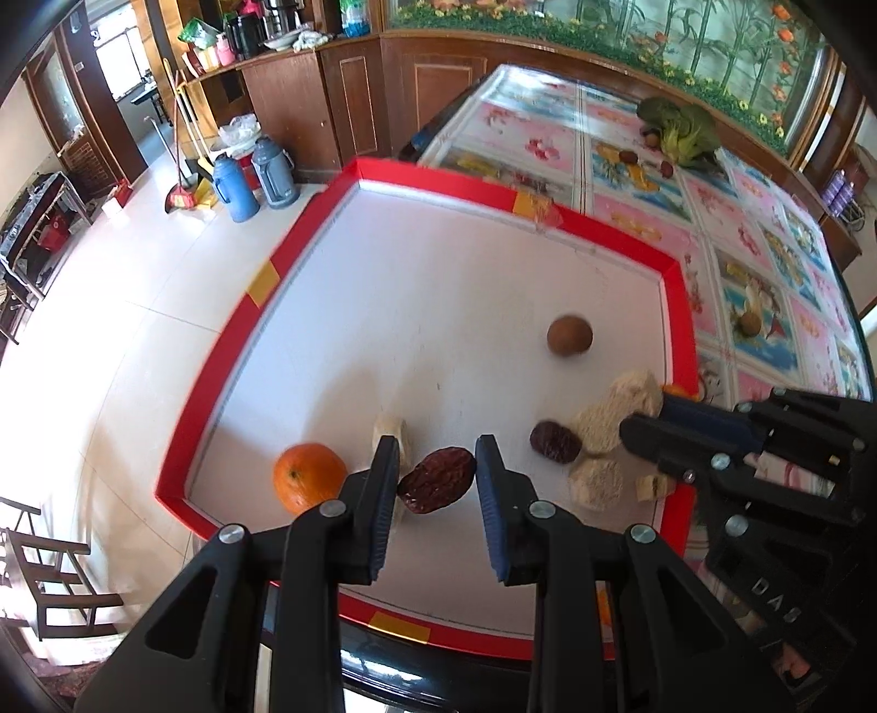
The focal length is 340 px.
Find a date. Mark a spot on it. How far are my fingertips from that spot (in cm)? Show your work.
Where the fingertips would meet: at (434, 449), depth ~ 13.1 cm
Date: at (437, 480), depth ~ 10.9 cm
Forward = object depth - fingertip depth = 10.9 - 13.1 = -2.2 cm
Right of the fingertips ~ 0.1 cm
Down from the fingertips ~ 0.5 cm
Total distance = sqrt(forward**2 + right**2 + down**2) = sqrt((-2.2)**2 + 0.1**2 + 0.5**2) = 2.3 cm
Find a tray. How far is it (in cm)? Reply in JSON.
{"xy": [679, 307], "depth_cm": 18.6}
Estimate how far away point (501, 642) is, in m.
0.11
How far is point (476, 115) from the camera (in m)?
0.32
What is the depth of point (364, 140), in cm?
122.7
